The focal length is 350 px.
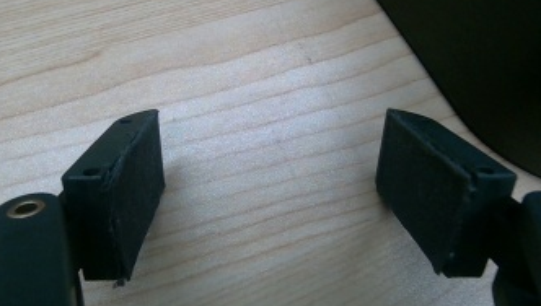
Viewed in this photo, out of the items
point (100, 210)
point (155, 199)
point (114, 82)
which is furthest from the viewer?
point (114, 82)

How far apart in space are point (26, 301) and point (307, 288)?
0.068 meters

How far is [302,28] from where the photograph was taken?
131 millimetres

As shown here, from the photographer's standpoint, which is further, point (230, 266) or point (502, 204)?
point (230, 266)

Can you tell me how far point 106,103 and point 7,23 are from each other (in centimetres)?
5.6

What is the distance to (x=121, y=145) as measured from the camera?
6.9 centimetres

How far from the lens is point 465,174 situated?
67 mm

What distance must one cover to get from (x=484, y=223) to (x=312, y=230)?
0.143 feet

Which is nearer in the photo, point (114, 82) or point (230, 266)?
point (230, 266)

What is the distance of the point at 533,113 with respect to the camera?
94 mm

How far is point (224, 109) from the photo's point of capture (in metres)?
0.115

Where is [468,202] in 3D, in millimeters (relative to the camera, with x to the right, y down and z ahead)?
(36, 9, 66)

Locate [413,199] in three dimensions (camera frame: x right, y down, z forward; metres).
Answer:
(0.032, 0.010, 0.082)

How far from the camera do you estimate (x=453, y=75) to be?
113 millimetres

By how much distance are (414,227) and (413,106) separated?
0.169 feet

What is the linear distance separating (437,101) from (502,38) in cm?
3.0

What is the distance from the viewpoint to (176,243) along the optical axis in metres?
0.096

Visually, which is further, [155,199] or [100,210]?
[155,199]

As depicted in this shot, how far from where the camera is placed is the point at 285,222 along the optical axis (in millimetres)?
101

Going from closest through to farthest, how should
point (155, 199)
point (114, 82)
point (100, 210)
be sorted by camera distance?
point (100, 210), point (155, 199), point (114, 82)

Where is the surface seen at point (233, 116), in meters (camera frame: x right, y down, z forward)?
(-0.012, -0.012, 0.114)

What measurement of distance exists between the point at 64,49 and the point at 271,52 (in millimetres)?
74

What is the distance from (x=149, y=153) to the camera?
8.0 cm
